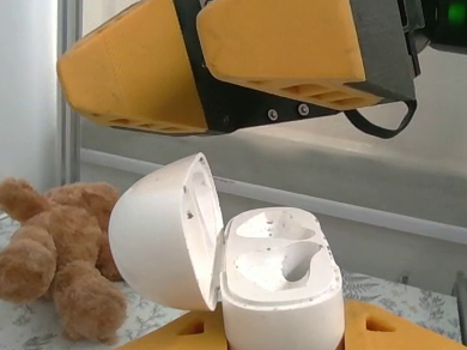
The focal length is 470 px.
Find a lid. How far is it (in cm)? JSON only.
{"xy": [167, 223], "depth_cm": 7.6}
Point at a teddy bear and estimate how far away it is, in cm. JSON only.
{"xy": [55, 259], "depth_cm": 49.8}
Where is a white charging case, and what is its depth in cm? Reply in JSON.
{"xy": [265, 265], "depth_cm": 7.7}
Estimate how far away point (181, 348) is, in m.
0.072
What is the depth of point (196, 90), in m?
0.193
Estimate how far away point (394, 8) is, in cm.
13.4
